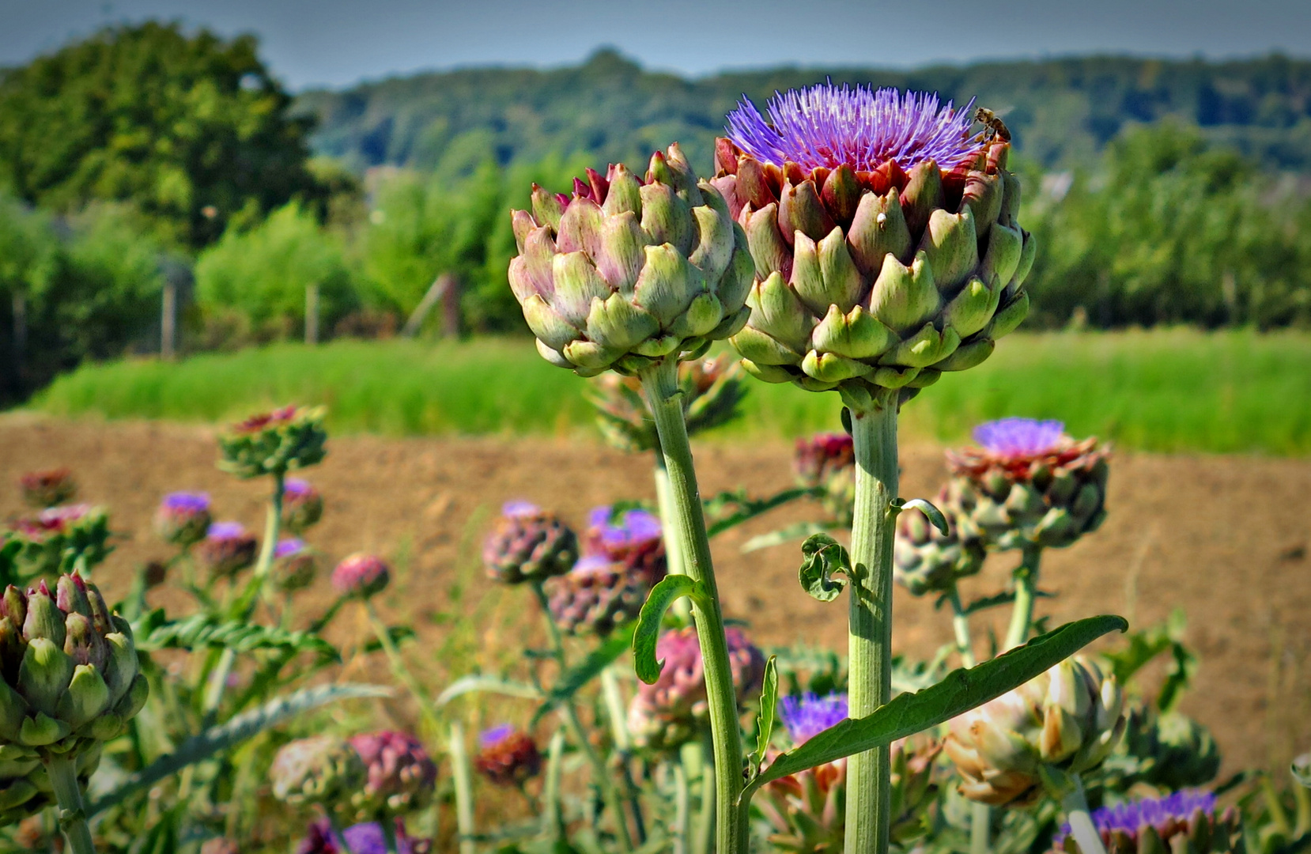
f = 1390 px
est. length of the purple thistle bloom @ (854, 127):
100 mm.
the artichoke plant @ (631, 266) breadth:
86 mm.
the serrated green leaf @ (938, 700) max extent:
150 mm.
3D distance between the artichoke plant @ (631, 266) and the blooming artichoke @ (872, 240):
91 mm.
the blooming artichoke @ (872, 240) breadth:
121 mm.
